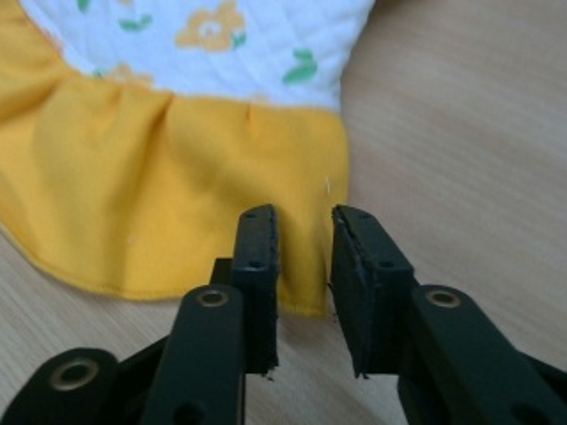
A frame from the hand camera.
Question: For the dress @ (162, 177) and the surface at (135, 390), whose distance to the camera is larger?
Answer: The dress @ (162, 177), by depth.

